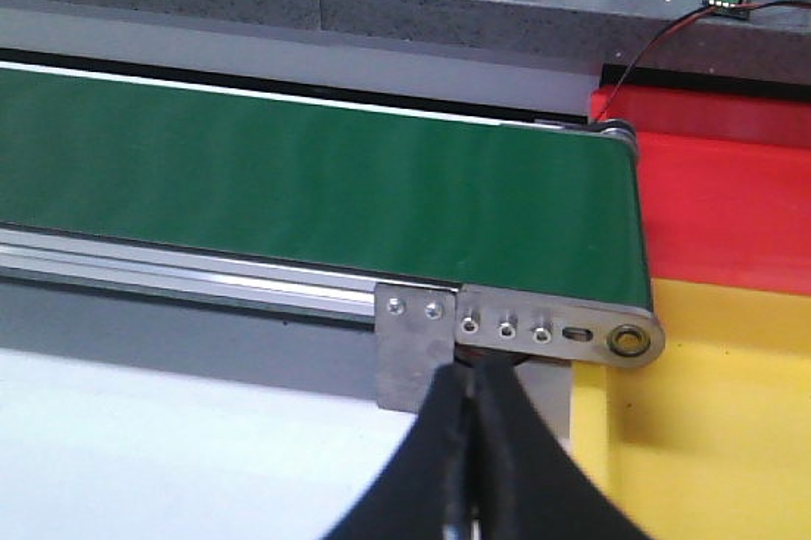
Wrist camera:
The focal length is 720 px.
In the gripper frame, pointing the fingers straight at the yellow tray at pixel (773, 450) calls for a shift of 0.127 m right and 0.130 m down.
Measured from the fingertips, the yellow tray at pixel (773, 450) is 0.242 m away.
